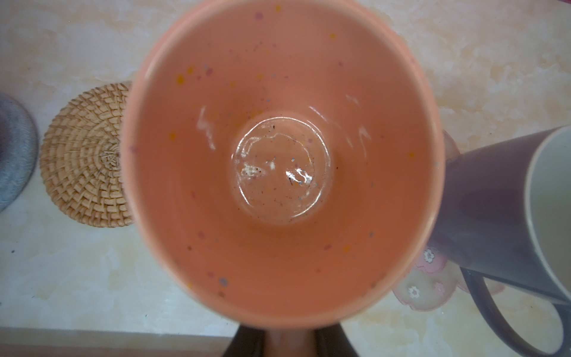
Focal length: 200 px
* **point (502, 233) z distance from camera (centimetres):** 10
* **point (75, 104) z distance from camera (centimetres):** 16
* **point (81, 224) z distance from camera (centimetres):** 15
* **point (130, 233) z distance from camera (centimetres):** 16
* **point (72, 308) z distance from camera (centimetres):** 14
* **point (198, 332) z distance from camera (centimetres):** 15
